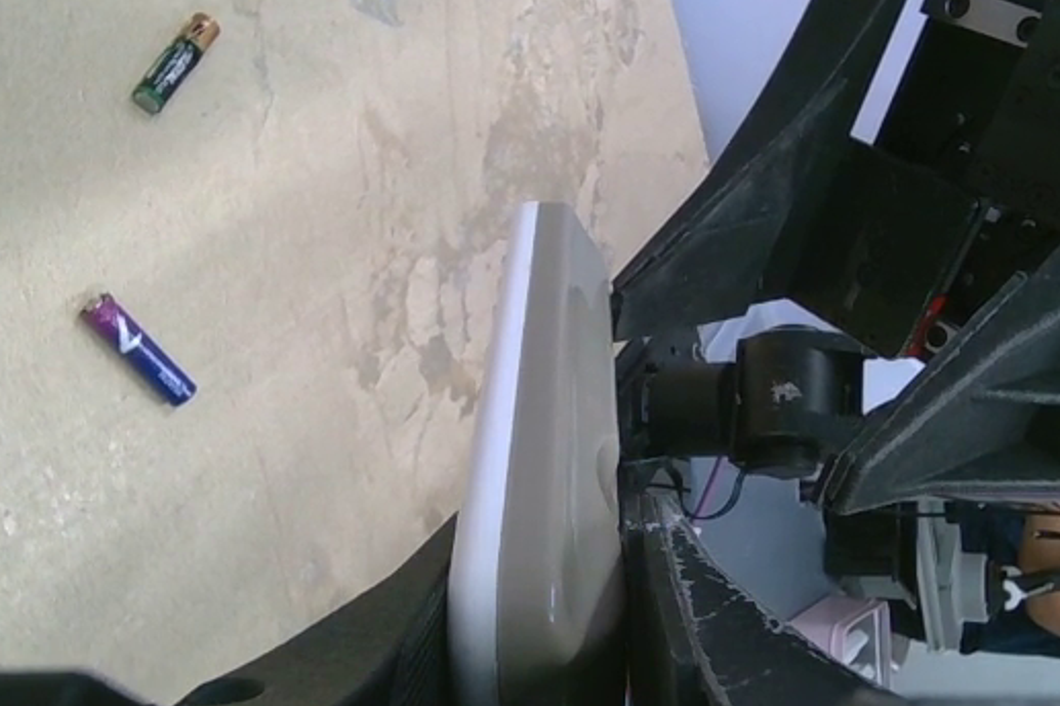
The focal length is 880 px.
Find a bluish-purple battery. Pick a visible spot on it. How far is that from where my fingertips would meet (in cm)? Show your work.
Where the fingertips would meet: pixel (570, 508), depth ≈ 14.8 cm
Bluish-purple battery: pixel (113, 323), depth ≈ 27.6 cm
Ahead = object depth − fingertip depth = 27.6 − 14.8 = 12.8 cm
Right of the fingertips ≈ -15.1 cm
Down from the fingertips ≈ -3.7 cm
Total distance = √(ahead² + right² + down²) = √(12.8² + (-15.1)² + (-3.7)²) = 20.1 cm
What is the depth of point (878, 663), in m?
0.965
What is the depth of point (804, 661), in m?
0.082
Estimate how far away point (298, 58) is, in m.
0.358
